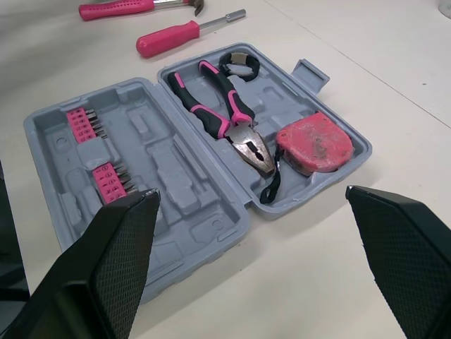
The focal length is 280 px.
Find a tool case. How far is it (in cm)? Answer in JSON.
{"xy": [207, 186], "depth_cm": 22.3}
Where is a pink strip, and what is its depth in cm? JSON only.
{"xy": [224, 123], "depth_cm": 25.0}
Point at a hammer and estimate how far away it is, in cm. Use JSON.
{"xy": [87, 12], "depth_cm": 39.7}
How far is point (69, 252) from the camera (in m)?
0.061
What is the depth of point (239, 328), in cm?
18.2
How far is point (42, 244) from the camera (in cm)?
20.6
